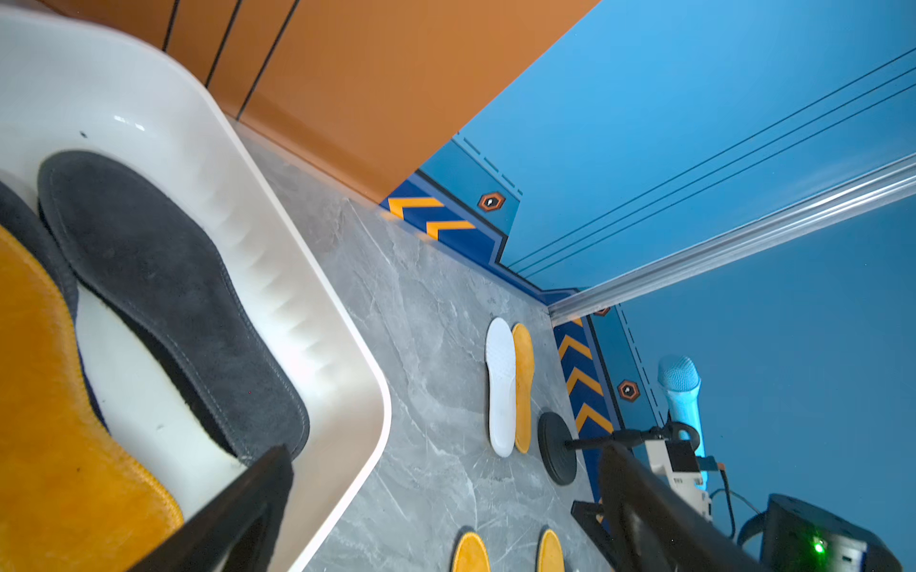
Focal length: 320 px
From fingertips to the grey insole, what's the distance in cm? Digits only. 24.4
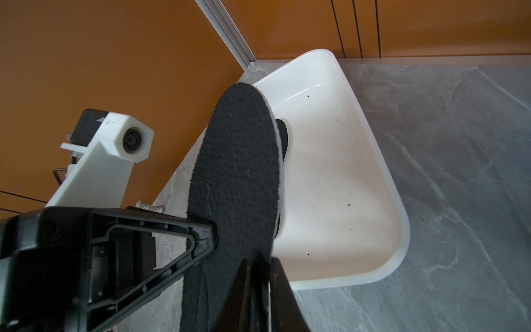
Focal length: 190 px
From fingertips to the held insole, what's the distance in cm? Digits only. 5.2
